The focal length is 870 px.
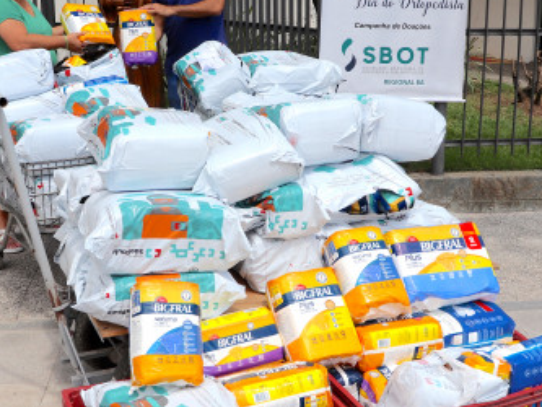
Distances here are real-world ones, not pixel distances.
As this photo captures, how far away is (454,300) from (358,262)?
427mm

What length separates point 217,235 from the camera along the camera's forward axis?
3.21 metres

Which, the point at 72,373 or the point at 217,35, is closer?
the point at 72,373

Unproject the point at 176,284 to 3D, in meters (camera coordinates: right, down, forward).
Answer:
(-0.32, 0.27, 2.98)

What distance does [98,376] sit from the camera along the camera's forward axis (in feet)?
11.5

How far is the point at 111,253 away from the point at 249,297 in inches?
26.8

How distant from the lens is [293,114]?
370 cm

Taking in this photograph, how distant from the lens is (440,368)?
303 centimetres

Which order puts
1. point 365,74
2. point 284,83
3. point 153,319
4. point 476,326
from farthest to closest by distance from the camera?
point 365,74 > point 284,83 > point 476,326 > point 153,319

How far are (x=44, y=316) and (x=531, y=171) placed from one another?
376 cm

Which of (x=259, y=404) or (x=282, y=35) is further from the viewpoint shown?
(x=282, y=35)

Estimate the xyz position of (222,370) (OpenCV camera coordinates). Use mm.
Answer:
(-169, 578, 3036)

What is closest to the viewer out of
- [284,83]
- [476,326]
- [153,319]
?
[153,319]

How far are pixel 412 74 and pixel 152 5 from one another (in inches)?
72.9

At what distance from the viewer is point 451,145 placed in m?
6.63

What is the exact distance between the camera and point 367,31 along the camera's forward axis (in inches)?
233

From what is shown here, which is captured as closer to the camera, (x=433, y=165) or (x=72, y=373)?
(x=72, y=373)

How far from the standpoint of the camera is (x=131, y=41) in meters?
5.40

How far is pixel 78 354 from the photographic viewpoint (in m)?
3.62

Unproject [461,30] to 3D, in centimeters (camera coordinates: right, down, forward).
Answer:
(132, -120, 602)

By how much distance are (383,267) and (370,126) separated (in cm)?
82

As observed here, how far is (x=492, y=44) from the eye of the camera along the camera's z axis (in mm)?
12645

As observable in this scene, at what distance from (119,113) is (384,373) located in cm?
147
